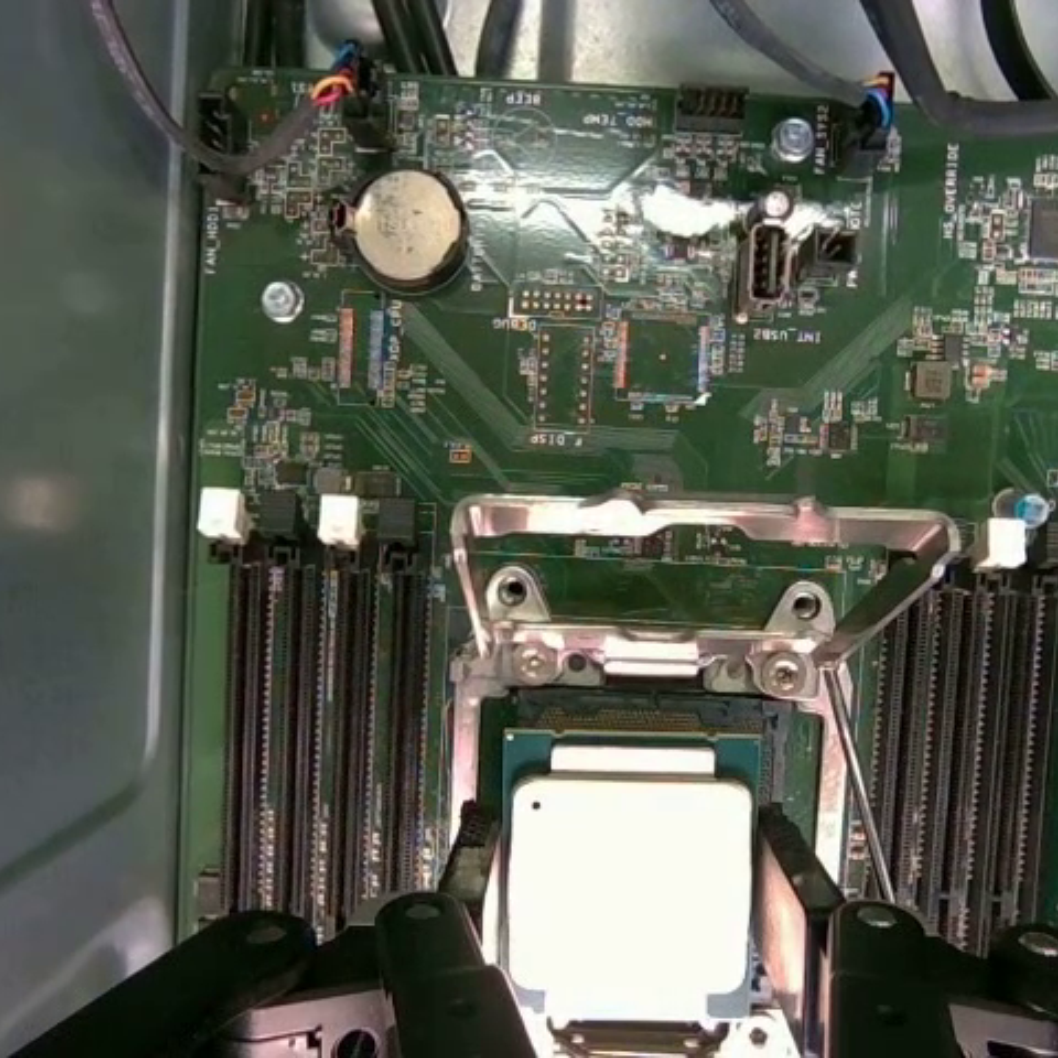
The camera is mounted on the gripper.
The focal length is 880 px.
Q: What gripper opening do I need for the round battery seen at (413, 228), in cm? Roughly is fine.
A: Approx. 2 centimetres
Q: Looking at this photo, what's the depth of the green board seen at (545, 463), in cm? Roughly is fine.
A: Approx. 17 centimetres
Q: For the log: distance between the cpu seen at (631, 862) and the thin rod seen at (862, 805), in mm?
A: Approx. 50 millimetres
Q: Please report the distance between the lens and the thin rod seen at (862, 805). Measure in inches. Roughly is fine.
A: Approx. 7 inches
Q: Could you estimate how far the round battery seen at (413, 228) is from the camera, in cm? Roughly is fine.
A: Approx. 16 centimetres
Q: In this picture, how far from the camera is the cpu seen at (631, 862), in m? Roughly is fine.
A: Approx. 0.15 metres
